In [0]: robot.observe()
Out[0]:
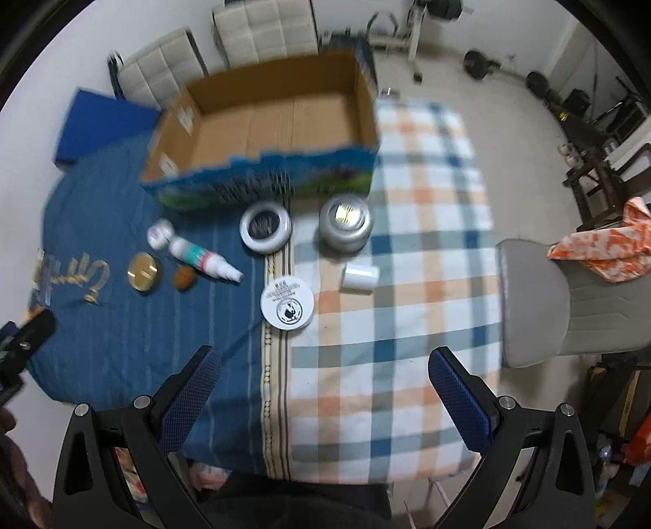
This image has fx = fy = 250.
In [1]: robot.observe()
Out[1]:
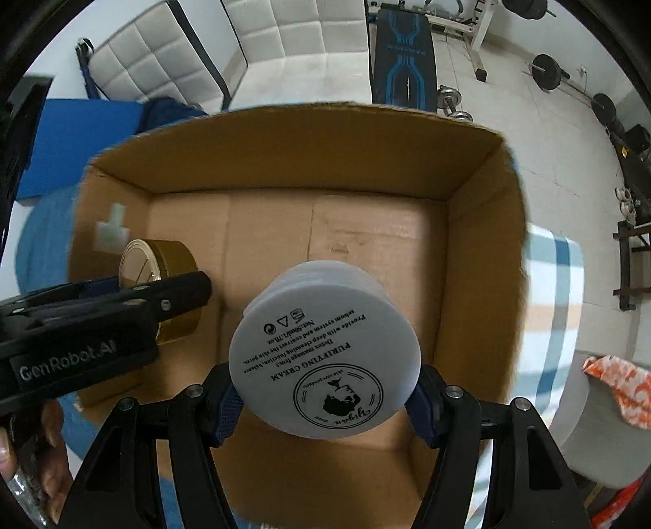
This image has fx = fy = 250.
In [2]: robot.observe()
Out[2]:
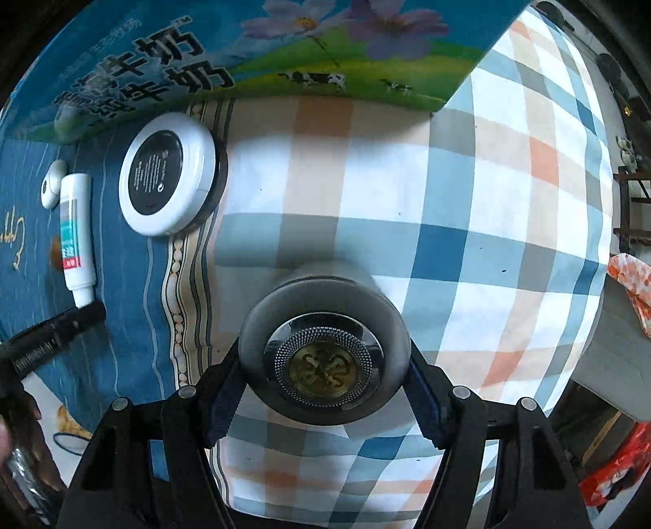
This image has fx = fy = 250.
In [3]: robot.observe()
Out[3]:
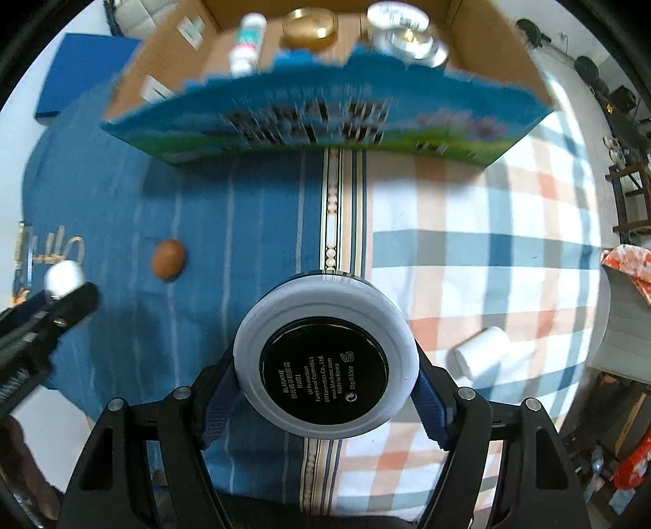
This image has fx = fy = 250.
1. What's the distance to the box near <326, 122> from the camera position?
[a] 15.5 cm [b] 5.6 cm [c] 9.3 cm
[a] 15.5 cm
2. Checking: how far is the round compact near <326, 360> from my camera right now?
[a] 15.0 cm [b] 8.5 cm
[b] 8.5 cm
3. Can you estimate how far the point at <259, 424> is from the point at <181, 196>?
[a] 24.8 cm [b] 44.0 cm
[a] 24.8 cm
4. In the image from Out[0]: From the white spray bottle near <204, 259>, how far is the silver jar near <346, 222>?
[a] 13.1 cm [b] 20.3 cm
[b] 20.3 cm
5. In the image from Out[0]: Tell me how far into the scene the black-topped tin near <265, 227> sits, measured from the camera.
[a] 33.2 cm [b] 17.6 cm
[a] 33.2 cm
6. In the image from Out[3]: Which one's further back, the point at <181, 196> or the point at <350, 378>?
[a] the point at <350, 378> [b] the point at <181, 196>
[b] the point at <181, 196>
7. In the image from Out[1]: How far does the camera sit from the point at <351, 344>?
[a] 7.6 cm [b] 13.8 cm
[a] 7.6 cm
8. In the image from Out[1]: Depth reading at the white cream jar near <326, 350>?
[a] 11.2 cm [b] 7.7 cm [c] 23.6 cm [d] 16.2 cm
[b] 7.7 cm
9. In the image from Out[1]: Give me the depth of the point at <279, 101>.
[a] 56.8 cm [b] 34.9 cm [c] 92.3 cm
[a] 56.8 cm
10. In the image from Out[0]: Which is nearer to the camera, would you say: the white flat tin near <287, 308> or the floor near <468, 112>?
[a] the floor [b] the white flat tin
[b] the white flat tin
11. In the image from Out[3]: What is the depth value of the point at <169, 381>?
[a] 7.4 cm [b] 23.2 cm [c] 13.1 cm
[b] 23.2 cm
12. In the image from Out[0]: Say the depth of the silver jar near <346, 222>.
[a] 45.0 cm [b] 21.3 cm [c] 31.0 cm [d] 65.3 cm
[c] 31.0 cm
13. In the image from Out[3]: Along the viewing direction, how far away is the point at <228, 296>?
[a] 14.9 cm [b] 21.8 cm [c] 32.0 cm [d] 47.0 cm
[b] 21.8 cm
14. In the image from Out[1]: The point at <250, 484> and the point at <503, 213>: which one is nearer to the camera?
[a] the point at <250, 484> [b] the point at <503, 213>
[b] the point at <503, 213>
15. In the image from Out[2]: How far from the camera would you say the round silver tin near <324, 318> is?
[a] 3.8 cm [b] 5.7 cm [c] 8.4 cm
[c] 8.4 cm
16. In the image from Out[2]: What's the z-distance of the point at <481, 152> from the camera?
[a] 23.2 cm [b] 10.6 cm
[b] 10.6 cm
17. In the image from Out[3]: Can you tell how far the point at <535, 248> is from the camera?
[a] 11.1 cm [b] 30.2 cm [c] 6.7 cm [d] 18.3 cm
[d] 18.3 cm
